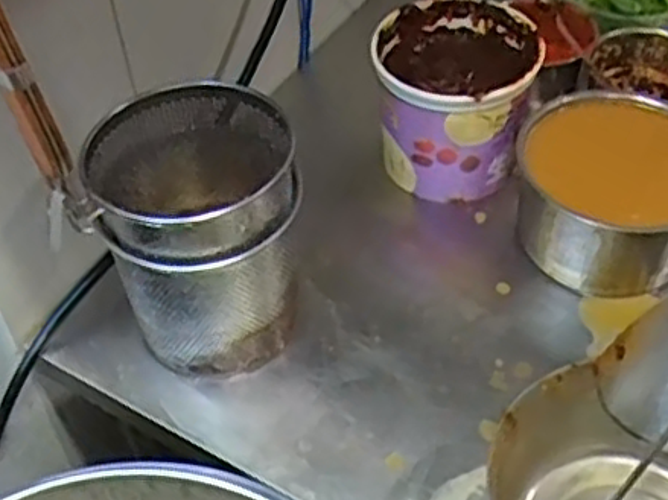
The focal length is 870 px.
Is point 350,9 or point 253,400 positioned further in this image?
point 350,9

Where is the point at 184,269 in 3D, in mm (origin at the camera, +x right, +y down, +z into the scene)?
(-106, 14, 622)

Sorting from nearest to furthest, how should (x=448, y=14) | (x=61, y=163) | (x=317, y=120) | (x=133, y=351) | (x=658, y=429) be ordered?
(x=61, y=163), (x=658, y=429), (x=133, y=351), (x=448, y=14), (x=317, y=120)

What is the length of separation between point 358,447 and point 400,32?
416 mm

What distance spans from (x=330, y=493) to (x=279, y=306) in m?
0.157

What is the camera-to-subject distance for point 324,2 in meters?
1.065

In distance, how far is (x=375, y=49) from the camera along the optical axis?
832 mm

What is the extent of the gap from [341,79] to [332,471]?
581 millimetres

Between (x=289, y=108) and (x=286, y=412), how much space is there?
0.456 metres

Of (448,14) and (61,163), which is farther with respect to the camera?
(448,14)

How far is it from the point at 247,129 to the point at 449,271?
9.84 inches

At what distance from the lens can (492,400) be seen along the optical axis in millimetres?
715

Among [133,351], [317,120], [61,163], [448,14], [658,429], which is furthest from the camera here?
[317,120]

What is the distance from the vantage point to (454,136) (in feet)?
2.638

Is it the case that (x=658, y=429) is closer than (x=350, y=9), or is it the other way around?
(x=658, y=429)

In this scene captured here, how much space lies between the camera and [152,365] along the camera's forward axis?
29.75 inches

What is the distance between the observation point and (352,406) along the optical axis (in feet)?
2.335

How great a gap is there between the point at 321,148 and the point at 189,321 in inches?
17.04

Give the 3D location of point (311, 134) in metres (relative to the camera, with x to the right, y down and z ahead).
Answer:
(-0.028, -0.141, 1.058)

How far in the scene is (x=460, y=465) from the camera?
0.673 metres

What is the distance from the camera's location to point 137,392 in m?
0.732

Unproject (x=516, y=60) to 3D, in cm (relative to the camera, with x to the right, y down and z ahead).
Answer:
(17.5, -18.2, 83.2)

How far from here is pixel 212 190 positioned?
751 mm
